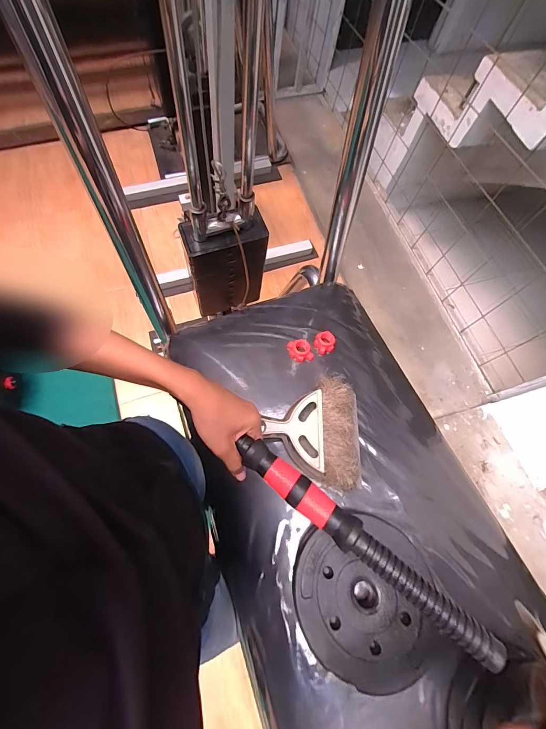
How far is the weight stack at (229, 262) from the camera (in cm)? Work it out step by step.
Edge pixels: (185, 219), (211, 316)
Real size ≈ 29.2 cm
Apparent size = √((211 − 185)² + (316 − 219)²) = 100 px
Focal length ≈ 340 px
Distance = focal length × real size / apparent size = 340 × 29.2 / 100 = 99.3 cm
